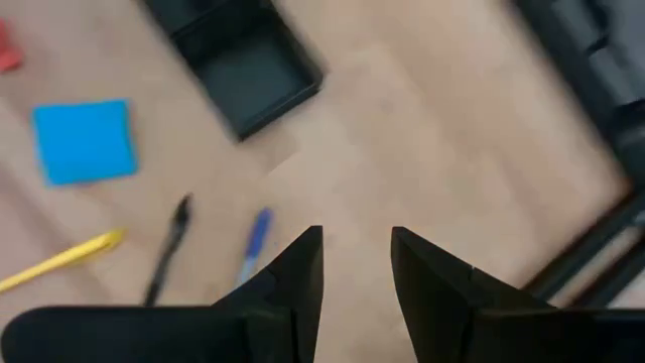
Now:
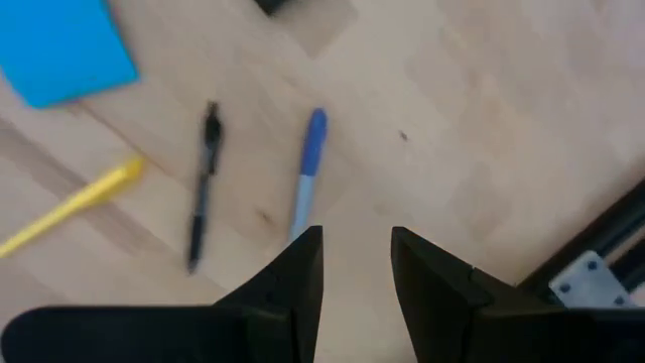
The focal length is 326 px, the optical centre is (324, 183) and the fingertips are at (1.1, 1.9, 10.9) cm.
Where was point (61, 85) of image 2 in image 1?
[78, 172]
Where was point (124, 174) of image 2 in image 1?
[107, 239]
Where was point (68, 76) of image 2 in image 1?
[84, 166]
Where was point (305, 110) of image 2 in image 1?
[256, 209]
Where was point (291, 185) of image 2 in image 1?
[236, 265]
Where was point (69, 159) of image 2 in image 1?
[66, 225]
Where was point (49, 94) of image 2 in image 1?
[67, 175]
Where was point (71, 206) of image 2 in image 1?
[55, 260]
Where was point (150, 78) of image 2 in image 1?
[144, 173]
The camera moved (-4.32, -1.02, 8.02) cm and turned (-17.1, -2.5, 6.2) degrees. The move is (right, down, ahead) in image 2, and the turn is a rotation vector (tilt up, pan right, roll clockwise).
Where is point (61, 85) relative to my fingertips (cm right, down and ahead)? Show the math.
In image 1: (78, 172)
Lens distortion: small
Corrected for the turn = (78, 172) rotated by (17.1, 2.5, -6.2) degrees = (85, 100)
Disparity in x = 85 − 61 = 24 px
Pixels from centre = 85 − 324 = -239 px
Depth = (focal length × move right − pixels from centre × move ahead) / disparity = (326 × (-4.32) − (-239) × 8.02) / 24 = (-1408.32 − (-1916.78)) / 24 = 508.46 / 24 = 21.2 cm
Right of the camera ≈ -17.3 cm
Down from the camera ≈ -6.5 cm
Offset = (right, down, depth) − fingertips = (-17.3, -6.5, 21.2) − (1.1, 1.9, 10.9) = (-18.4, -8.4, 10.3) cm
Would closing now pinch that exact spot? no
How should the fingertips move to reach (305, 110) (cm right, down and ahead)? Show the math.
In image 1: (256, 209)
Lens distortion: small
Corrected for the turn = (256, 209) rotated by (17.1, 2.5, -6.2) degrees = (268, 117)
Disparity in x = 268 − 305 = -37 px
Pixels from centre = 268 − 324 = -56 px
Depth = (focal length × move right − pixels from centre × move ahead) / disparity = (326 × (-4.32) − (-56) × 8.02) / (-37) = (-1408.32 − (-449.12)) / (-37) = -959.2 / (-37) = 25.9 cm
Right of the camera = (x − centre x) × depth / focal length = (305 − 324) × 25.9 / 326 = -1.5 cm
Down from the camera = (y − centre y) × depth / focal length = (110 − 183) × 25.9 / 326 = -5.8 cm
Offset = (right, down, depth) − fingertips = (-1.5, -5.8, 25.9) − (1.1, 1.9, 10.9) = (-2.6, -7.7, 15.0) cm
Would closing now pinch that exact spot? no
